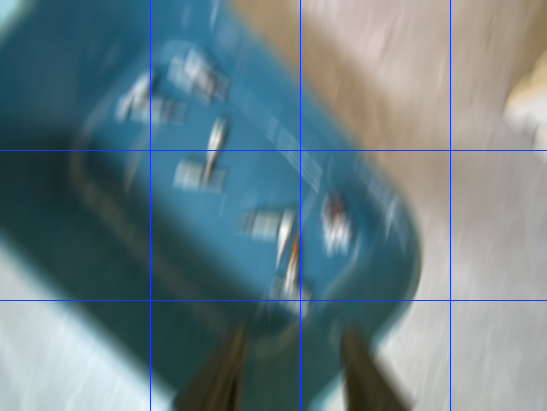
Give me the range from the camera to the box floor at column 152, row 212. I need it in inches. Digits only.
7.5
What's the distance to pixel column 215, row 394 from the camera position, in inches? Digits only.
2.6
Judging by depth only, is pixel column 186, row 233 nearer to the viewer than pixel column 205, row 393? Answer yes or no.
No.
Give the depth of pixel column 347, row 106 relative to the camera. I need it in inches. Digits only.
7.3
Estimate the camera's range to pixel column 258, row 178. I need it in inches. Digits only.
7.3
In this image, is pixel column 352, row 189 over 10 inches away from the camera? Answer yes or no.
No.
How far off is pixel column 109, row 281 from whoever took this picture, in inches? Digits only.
6.3
